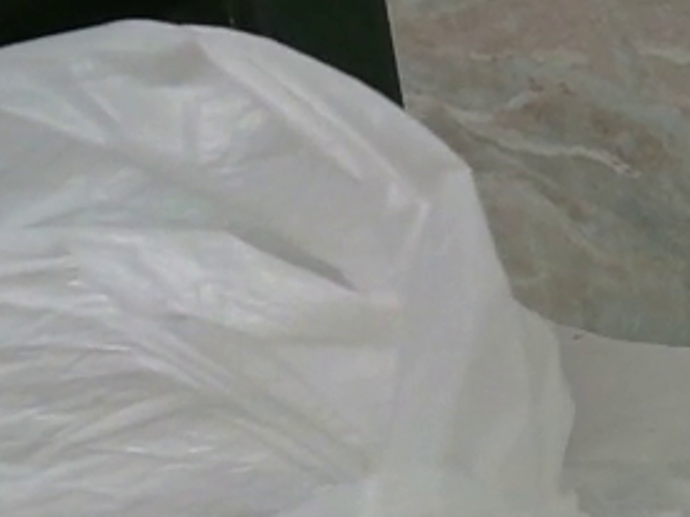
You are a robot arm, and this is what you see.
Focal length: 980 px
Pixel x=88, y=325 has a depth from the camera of 103 mm.
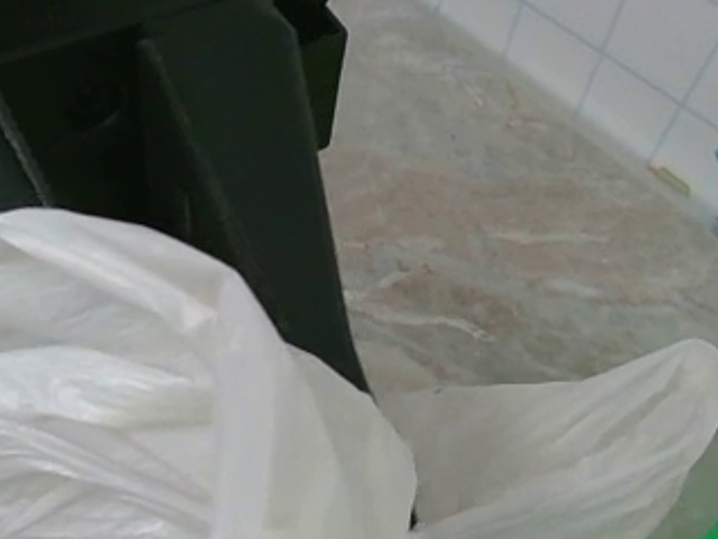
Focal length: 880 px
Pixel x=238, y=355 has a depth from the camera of 93 mm.
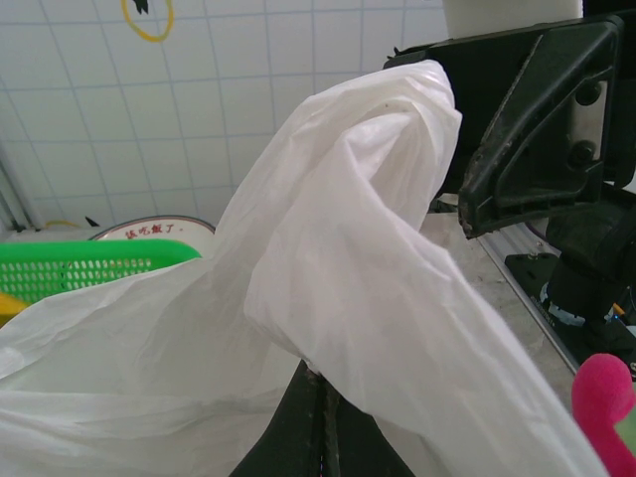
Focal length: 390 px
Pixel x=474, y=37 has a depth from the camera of 161 mm.
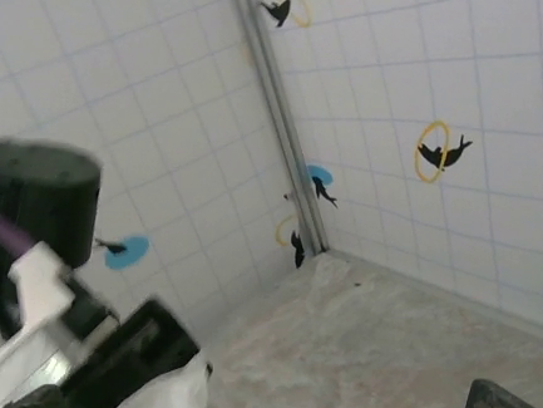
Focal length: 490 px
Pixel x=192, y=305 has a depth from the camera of 949 mm.
